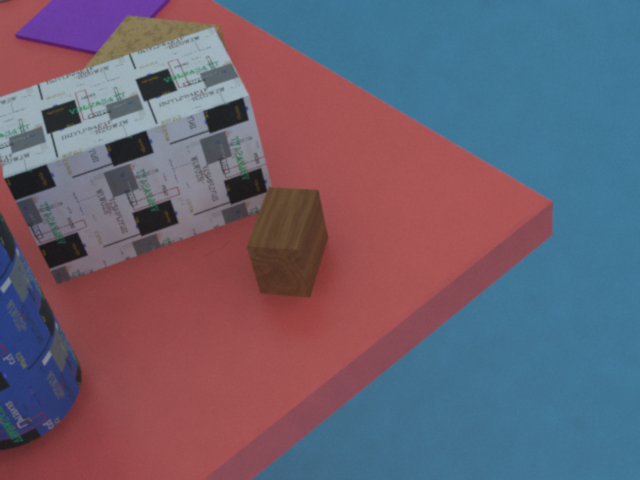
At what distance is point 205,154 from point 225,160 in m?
0.012

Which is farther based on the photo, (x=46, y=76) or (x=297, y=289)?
(x=46, y=76)

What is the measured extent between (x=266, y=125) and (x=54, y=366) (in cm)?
21.9

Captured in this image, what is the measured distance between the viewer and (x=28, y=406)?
1.535 ft

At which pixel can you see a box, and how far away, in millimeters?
(133,154), 519 millimeters

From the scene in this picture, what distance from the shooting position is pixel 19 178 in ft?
1.657

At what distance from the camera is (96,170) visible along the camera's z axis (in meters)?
0.517

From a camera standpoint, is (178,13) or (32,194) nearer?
(32,194)

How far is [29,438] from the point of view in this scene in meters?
0.480

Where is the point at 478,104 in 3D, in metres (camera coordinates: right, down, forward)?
(0.242, -0.207, 1.574)

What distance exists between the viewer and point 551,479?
1.122 m

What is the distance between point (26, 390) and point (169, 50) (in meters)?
0.200

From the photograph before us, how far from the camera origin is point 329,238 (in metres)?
0.553

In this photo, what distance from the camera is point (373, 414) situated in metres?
1.214

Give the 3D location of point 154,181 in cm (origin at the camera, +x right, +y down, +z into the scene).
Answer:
(-8.6, -3.0, 53.4)

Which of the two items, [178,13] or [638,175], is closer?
[178,13]

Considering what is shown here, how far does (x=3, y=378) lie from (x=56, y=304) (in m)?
0.103

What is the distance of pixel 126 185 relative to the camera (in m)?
0.530
